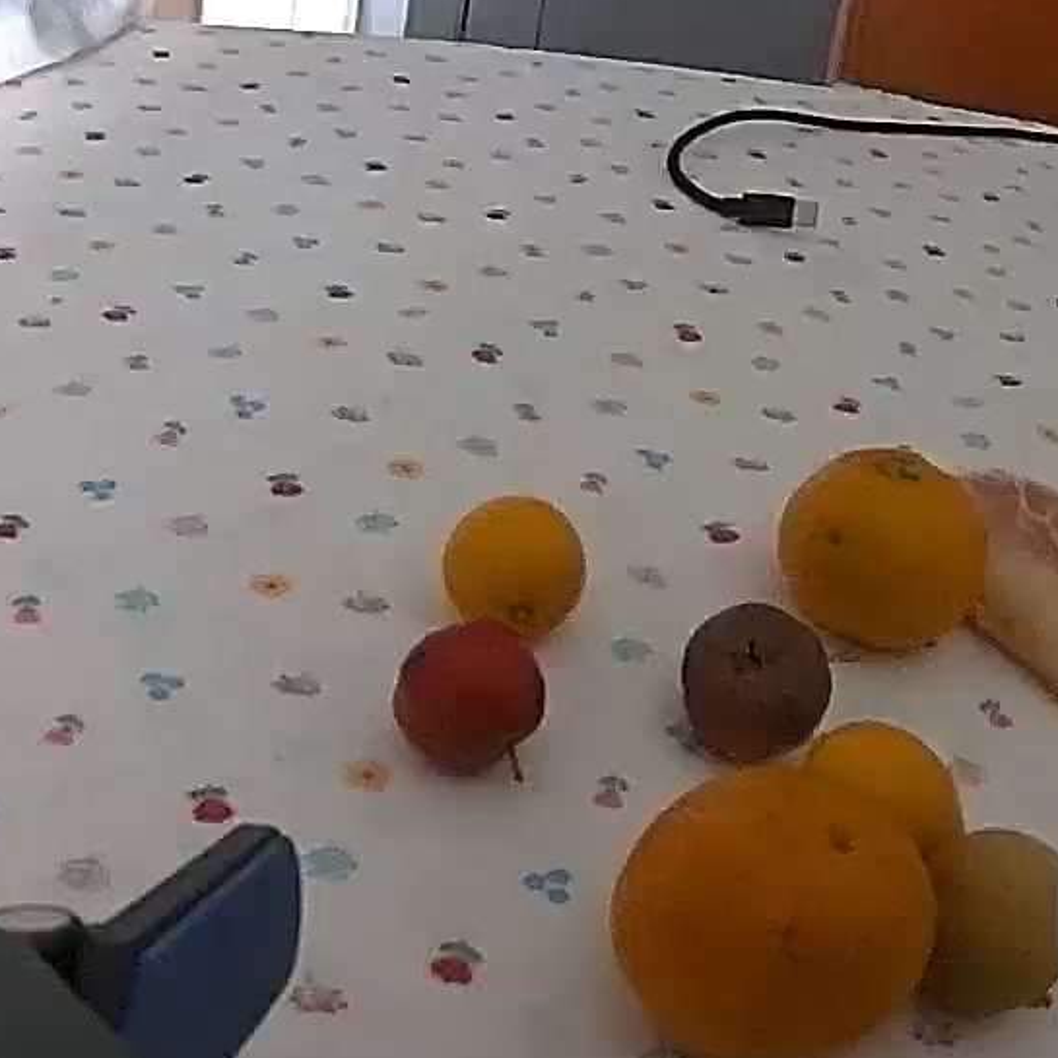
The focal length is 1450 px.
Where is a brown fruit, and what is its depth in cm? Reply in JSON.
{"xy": [756, 680], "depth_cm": 23.4}
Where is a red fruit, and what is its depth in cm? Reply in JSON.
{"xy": [474, 699], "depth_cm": 21.6}
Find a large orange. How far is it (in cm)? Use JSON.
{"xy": [775, 919], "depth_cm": 17.5}
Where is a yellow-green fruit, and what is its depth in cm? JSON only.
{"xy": [998, 928], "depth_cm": 19.8}
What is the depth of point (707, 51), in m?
1.774
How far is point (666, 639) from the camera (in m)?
0.265
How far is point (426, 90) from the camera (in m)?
0.490
